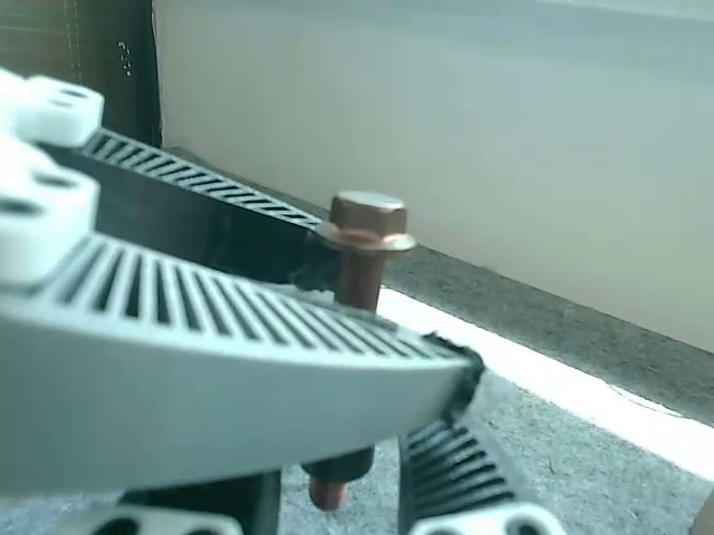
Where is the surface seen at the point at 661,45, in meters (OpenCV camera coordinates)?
(0.220, -0.169, 0.381)

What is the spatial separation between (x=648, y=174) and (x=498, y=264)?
0.158 metres

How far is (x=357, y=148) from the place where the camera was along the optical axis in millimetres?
568

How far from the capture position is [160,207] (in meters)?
0.101

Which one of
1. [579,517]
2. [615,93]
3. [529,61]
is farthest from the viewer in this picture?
[529,61]

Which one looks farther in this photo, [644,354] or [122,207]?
[644,354]

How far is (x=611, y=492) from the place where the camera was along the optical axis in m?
0.283

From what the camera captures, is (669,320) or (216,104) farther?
(216,104)

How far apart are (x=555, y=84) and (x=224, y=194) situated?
15.78 inches

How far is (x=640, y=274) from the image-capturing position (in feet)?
1.445

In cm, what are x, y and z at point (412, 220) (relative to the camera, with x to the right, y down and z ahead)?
(4.7, -5.3, 55.6)

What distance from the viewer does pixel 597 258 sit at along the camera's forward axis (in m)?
0.457

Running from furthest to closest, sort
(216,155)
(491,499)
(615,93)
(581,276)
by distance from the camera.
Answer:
(216,155) → (581,276) → (615,93) → (491,499)

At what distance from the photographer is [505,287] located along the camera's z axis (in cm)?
48.9

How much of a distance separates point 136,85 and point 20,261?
77.1 cm

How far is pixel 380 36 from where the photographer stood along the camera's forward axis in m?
0.509

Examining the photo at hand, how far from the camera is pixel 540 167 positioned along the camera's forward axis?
18.11 inches

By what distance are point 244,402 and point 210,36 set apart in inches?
27.17

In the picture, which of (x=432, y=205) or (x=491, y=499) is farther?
(x=432, y=205)

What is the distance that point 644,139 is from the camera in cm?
40.7

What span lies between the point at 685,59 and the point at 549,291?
8.72 inches

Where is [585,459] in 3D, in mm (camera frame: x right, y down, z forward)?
(129, 115, 302)

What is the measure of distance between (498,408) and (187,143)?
60.1 cm
